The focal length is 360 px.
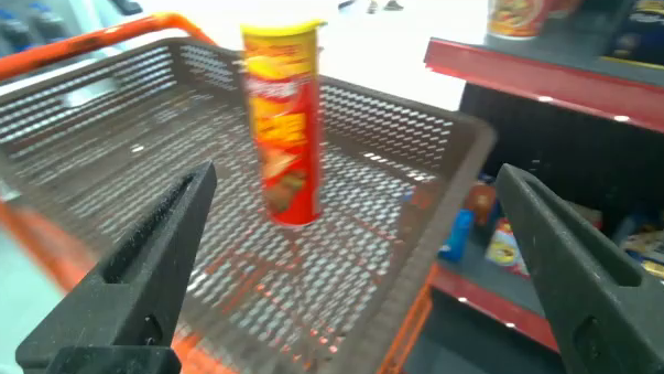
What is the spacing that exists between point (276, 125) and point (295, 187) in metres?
0.063

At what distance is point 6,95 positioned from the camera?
17.00 inches

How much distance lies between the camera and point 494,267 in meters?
0.658

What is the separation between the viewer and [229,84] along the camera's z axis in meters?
0.529

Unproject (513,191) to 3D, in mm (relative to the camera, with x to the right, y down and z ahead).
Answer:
(56, 1, 113)

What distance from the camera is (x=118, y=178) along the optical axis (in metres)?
0.423

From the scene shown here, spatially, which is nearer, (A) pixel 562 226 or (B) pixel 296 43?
(A) pixel 562 226

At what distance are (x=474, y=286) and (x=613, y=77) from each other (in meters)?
0.383

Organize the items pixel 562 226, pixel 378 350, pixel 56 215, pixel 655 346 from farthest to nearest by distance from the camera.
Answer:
pixel 56 215 → pixel 378 350 → pixel 562 226 → pixel 655 346

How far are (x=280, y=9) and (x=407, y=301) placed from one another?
0.217m

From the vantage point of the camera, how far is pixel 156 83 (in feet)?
1.818

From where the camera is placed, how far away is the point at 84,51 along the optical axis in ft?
1.672

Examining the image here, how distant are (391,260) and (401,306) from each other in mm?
110

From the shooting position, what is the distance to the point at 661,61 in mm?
386

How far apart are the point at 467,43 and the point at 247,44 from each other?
299 mm

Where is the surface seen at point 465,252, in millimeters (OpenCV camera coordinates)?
(246, 120, 677)

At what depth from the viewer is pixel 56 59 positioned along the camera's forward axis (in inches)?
19.24

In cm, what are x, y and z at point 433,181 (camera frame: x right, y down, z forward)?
(11.6, -0.7, 42.4)

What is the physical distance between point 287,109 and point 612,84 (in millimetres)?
345

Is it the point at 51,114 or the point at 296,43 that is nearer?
the point at 296,43

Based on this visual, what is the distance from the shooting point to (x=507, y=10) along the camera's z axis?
0.436 m

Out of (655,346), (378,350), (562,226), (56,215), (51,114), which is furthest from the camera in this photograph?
(51,114)

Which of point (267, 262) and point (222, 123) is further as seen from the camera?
point (222, 123)
